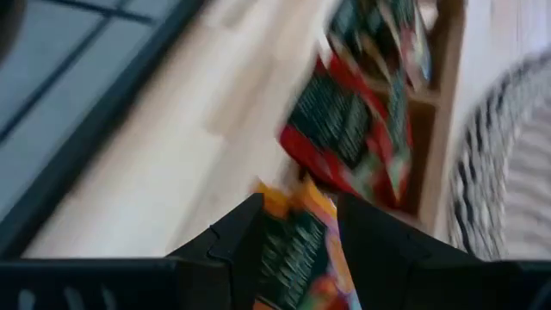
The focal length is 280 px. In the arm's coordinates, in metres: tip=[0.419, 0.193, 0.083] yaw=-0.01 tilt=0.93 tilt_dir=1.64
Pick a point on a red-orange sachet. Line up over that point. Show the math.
Red-orange sachet: at (296, 250)
Where the gripper would land: (304, 225)
Error right in the image ≈ -0.005 m
Error up in the image ≈ -0.011 m
Image right, in the arm's axes = (cos(yaw), sin(yaw)) = (cos(-0.01), sin(-0.01)) = (1.000, -0.010)
Image up, in the arm's axes = (-sin(yaw), cos(yaw)) = (0.010, 1.000)
Move = error right * image right + error up * image up = -0.005 * (1.000, -0.010) + (-0.011) * (0.010, 1.000) = (-0.005, -0.011) m
Goal = tip + move = (0.419, 0.193) + (-0.005, -0.011) = (0.414, 0.182) m
Length of the move = sqrt((-0.005)^2 + (-0.011)^2) = 0.012 m
Lined up to begin with (within 0.02 m)? 0.012 < 0.02, so yes
